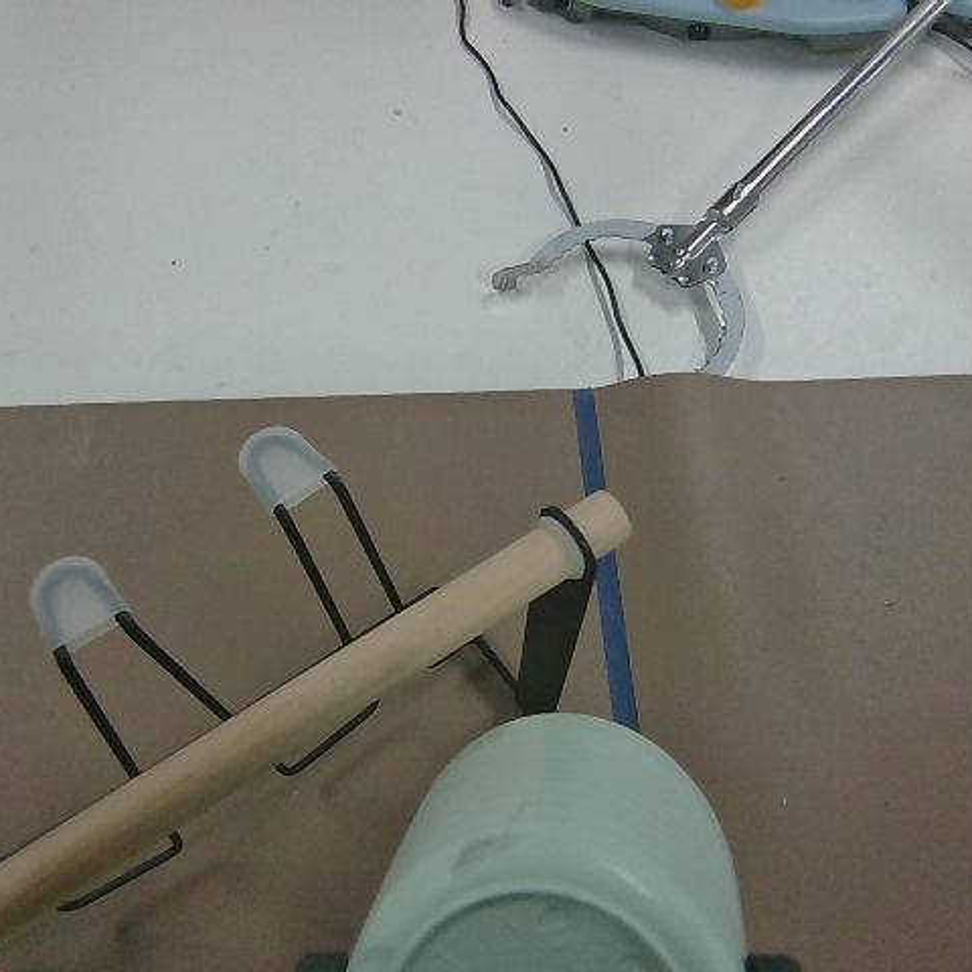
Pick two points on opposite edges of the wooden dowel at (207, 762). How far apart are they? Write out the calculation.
Physical size ~ 1.3 cm
Edges: (194, 741), (227, 794)
Apparent size = sqrt((227 - 194)**2 + (794 - 741)**2) = 62 px
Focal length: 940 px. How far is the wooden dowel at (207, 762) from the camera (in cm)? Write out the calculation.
Distance from the camera = focal length * physical size / apparent size = 940 * 1.3 / 62 = 19.7 cm
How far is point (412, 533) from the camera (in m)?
0.418
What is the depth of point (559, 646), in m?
0.284
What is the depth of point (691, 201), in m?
0.666
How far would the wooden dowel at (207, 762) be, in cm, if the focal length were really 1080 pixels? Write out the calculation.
Distance from the camera = focal length * physical size / apparent size = 1080 * 1.3 / 62 = 22.6 cm
